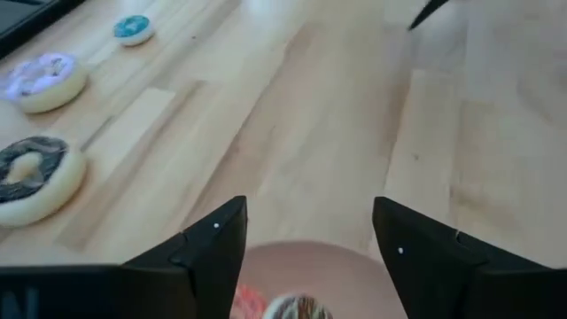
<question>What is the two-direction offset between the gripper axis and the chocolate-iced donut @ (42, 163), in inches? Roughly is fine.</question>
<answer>left 8 in and down 1 in</answer>
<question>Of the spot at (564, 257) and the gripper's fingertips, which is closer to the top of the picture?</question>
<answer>the gripper's fingertips</answer>
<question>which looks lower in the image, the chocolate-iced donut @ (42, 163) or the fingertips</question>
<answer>the fingertips</answer>
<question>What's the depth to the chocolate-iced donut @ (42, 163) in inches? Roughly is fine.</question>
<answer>~9 in</answer>
